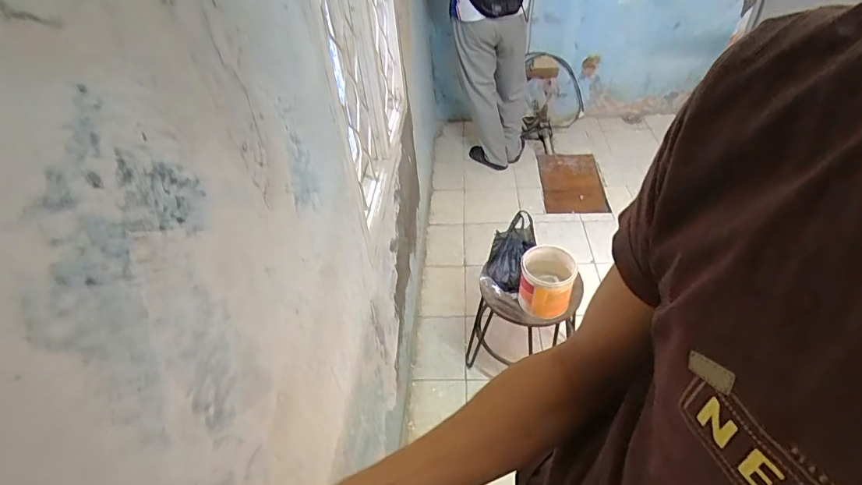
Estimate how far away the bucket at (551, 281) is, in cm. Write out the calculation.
Edge pixels: (546, 244), (546, 319)
Real size: about 22.3 cm
Apparent size = 319 - 244 = 75 px
Focal length: about 450 px
Distance from the camera = focal length * real size / apparent size = 450 * 22.3 / 75 = 133.8 cm
